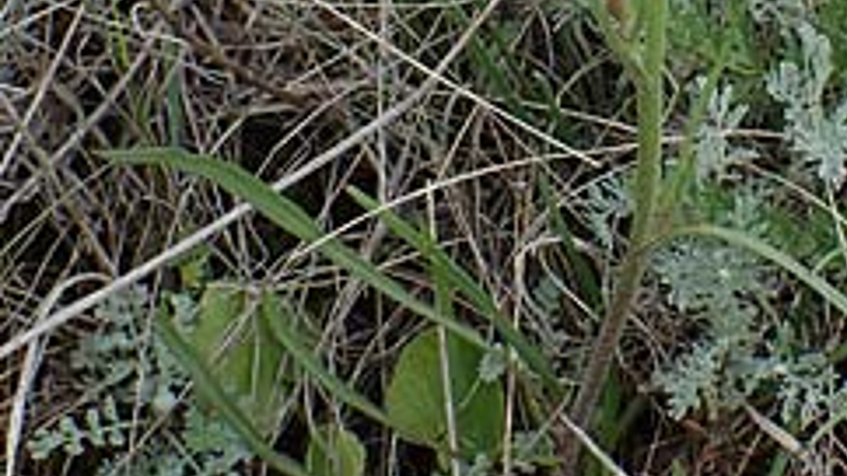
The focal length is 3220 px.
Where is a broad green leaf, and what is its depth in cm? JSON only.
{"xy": [243, 351], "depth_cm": 59.8}
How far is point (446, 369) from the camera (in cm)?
58.2
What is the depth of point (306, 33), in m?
0.622
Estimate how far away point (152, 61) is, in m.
0.627
